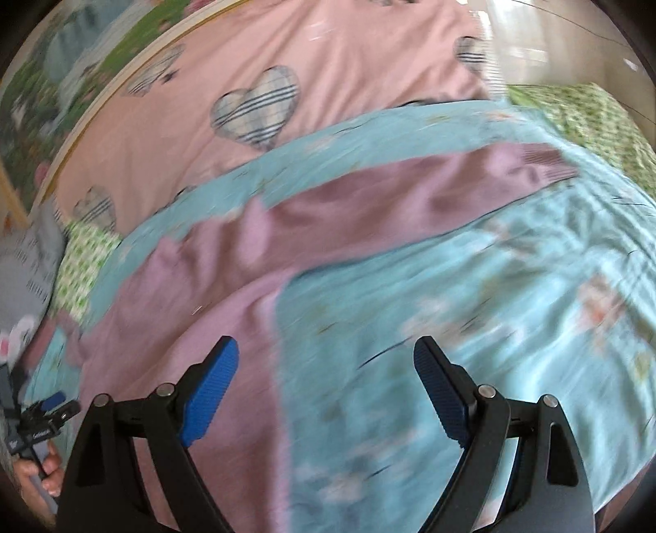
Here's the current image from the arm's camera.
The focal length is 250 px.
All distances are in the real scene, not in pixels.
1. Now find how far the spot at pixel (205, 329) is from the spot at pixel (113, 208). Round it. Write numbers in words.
Twenty-six inches
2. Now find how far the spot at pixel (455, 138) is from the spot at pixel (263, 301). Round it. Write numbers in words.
Thirteen inches
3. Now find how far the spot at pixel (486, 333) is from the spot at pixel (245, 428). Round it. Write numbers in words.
Seven inches
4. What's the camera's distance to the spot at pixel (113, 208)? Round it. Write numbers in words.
Twenty-one inches
